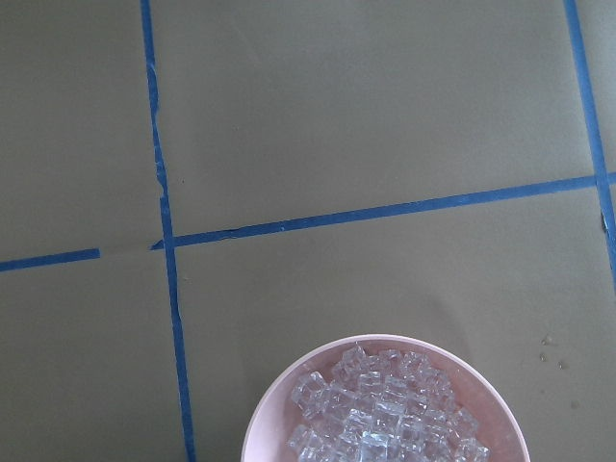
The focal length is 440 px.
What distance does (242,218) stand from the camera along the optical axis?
0.43m

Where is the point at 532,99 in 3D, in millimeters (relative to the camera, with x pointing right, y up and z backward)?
(205, 119, -408)

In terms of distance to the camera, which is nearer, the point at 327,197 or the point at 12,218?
the point at 327,197

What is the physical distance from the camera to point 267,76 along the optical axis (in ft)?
1.43

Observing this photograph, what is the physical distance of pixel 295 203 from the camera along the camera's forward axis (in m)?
0.43

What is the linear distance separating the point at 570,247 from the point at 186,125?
378 mm

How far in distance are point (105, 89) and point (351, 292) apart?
321 mm

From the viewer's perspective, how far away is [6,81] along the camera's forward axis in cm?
46.7

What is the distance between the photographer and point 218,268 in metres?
0.43

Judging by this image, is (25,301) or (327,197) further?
(25,301)

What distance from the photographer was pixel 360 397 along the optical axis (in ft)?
1.21

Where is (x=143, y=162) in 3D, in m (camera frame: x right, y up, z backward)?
(-0.165, 0.068, -0.446)

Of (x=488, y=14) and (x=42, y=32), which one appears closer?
(x=488, y=14)

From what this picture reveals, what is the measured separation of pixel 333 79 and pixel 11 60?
34.2 centimetres

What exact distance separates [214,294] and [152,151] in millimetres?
155

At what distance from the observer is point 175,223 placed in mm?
439

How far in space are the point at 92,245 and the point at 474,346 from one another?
14.94 inches

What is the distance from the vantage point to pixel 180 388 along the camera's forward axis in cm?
43.0

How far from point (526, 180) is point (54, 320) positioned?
47.6cm

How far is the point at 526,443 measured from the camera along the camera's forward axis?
0.39m

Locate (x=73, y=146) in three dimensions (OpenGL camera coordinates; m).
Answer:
(-0.241, 0.085, -0.455)
